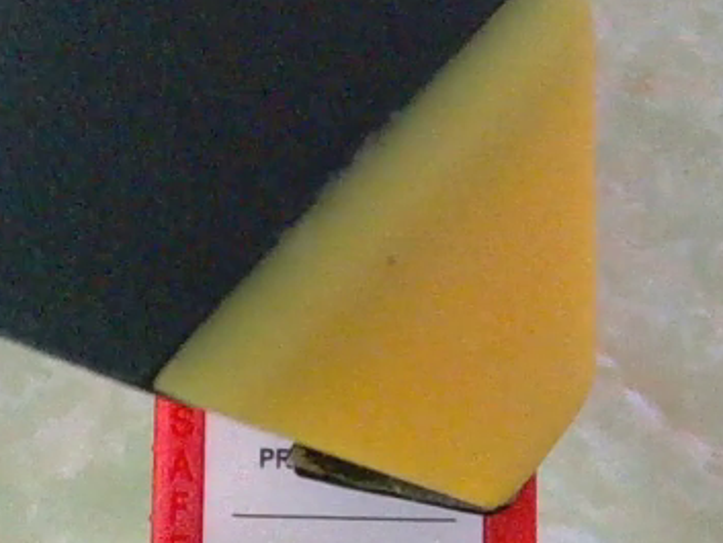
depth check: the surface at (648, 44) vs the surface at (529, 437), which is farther It would be the surface at (648, 44).
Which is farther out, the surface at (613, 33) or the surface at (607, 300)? That would be the surface at (613, 33).
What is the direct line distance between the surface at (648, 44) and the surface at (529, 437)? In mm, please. 341 millimetres or so.
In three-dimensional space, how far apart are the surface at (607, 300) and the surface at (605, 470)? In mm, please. The distance is about 66 millimetres.
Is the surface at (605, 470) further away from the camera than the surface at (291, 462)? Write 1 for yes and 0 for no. 1
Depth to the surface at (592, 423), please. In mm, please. Its depth is about 280 millimetres.
